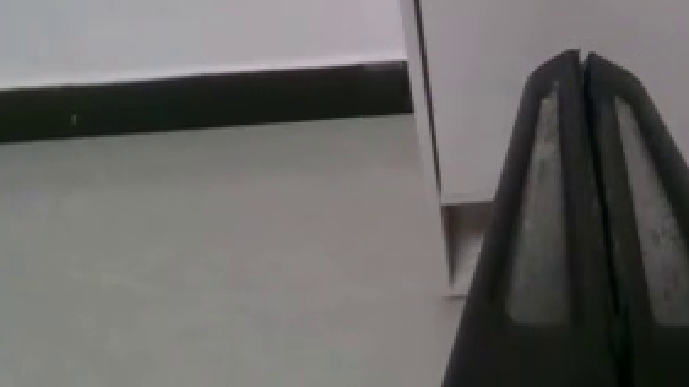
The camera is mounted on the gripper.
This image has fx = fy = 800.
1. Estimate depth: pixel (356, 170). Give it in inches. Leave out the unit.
36.1
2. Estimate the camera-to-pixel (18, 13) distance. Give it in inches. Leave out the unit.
35.8
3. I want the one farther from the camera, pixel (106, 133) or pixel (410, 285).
pixel (106, 133)
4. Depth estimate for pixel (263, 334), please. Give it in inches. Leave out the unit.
32.2
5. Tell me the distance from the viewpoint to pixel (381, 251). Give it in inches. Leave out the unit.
33.4
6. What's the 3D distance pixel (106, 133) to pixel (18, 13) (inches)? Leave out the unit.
6.4
